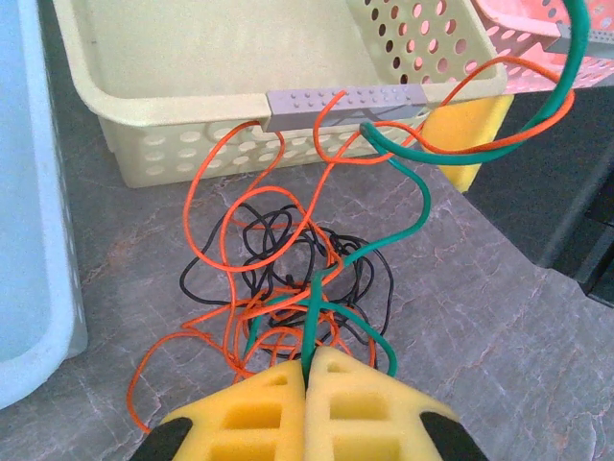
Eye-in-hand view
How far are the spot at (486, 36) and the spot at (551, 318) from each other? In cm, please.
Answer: Just about 19.6 centimetres.
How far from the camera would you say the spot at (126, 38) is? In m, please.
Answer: 0.224 metres, roughly.
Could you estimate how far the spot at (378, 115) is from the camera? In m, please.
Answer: About 0.173 metres from the camera.
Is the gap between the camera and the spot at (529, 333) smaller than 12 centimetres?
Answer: no
